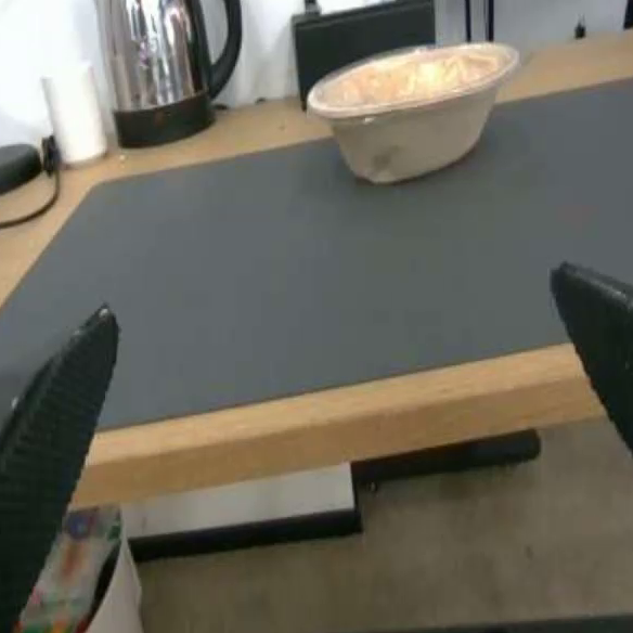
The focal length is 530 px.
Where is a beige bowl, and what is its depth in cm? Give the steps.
Location: (412, 107)
Opposite edges: (334, 137), (510, 78)
Size in the image = sqrt((510 - 334)^2 + (137 - 78)^2) = 186 px
Real size ≈ 15.5 cm
Depth = focal length * real size / size in the image = 530 * 15.5 / 186 = 44.2 cm
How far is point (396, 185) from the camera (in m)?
0.476
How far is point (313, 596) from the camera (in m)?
1.154
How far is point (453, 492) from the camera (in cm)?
131.5
